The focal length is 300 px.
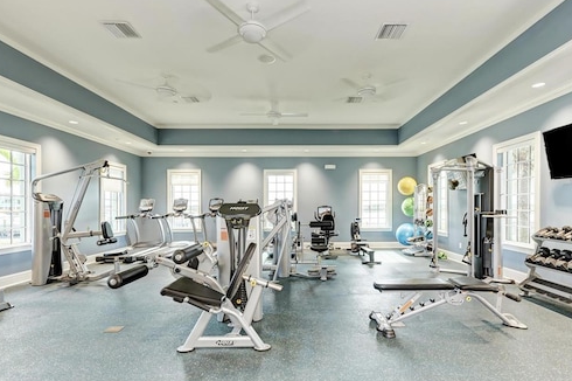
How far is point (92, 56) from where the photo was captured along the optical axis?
14.0 feet

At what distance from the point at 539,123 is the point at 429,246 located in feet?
10.4

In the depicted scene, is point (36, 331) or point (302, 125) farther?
point (302, 125)

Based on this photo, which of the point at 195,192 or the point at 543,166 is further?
the point at 195,192

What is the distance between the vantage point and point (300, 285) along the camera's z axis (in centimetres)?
443

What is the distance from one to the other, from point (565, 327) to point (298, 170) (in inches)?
253

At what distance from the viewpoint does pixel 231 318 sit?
2.63 metres

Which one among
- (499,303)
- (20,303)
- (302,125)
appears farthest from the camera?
(302,125)

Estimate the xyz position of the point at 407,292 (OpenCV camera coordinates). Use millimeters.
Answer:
(1184, 989, 2799)

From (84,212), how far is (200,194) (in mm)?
2783

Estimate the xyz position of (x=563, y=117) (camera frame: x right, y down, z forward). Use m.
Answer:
(3.56, -0.93, 3.72)

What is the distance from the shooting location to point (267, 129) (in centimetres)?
759

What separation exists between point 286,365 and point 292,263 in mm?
3886

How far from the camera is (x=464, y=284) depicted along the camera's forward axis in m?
2.74

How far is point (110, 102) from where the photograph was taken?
5.86 m

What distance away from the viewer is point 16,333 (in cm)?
289

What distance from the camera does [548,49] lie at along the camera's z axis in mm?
2923

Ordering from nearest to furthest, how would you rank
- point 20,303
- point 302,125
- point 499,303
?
1. point 499,303
2. point 20,303
3. point 302,125

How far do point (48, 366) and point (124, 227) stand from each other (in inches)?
224

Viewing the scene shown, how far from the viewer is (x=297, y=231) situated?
6.06 m

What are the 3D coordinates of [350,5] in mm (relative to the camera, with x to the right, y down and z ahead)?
(652, -1822, 3048)

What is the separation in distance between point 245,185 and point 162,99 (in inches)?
130
